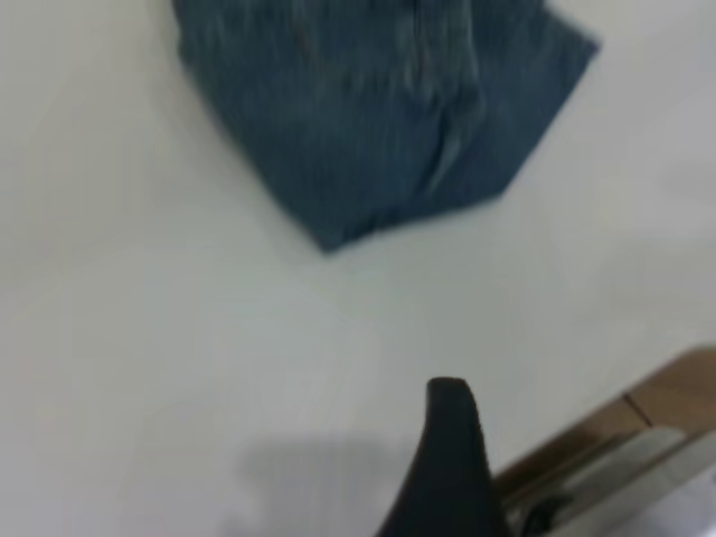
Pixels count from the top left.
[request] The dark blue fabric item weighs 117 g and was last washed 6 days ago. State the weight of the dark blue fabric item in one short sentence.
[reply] The dark blue fabric item weighs 117 g.
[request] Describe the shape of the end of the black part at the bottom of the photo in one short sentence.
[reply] It is a narrow, blunt tip that widens toward the bottom edge.
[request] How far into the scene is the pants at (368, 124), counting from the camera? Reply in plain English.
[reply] 52.5cm or so.
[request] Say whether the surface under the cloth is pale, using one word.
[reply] Yes
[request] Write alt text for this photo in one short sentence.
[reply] A blurry view of folded dark blue fabric on a white surface, with a dark gripper part at the bottom edge.
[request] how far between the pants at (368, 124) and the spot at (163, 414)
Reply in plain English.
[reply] ~26.1cm
